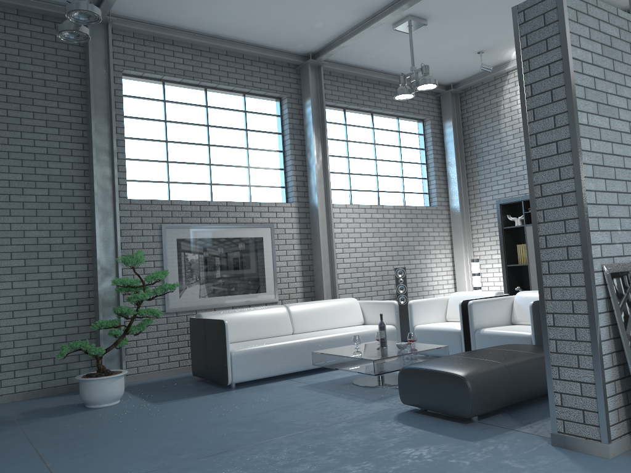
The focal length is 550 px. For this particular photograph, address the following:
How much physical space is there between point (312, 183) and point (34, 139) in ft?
10.9

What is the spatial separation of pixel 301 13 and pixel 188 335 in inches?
154

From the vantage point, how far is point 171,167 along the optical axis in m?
6.62

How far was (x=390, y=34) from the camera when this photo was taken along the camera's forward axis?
6931 millimetres

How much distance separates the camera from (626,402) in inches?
115

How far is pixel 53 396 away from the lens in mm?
5406

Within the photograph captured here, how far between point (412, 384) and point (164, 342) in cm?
333

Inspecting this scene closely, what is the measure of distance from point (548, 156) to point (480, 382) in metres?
1.48

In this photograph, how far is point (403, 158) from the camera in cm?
890

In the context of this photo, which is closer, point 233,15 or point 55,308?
point 55,308

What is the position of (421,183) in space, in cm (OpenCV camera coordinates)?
(177, -89, 908)

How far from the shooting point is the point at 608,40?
3.19 metres

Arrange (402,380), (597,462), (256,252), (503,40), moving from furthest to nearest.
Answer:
(503,40) > (256,252) > (402,380) > (597,462)

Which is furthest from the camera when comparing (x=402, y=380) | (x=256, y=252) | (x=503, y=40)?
(x=503, y=40)

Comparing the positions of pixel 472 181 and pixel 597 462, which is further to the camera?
pixel 472 181

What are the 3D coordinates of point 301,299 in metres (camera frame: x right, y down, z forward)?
(-0.18, 0.83, 7.27)

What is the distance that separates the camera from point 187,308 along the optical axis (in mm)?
6337

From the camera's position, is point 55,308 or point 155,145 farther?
point 155,145

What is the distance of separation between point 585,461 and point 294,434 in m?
1.70

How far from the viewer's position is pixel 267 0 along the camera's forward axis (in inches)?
232

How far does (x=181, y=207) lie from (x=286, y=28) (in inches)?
98.3

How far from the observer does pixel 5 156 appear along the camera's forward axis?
5.43 metres

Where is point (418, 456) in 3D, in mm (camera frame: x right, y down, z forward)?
(563, 1201, 2978)
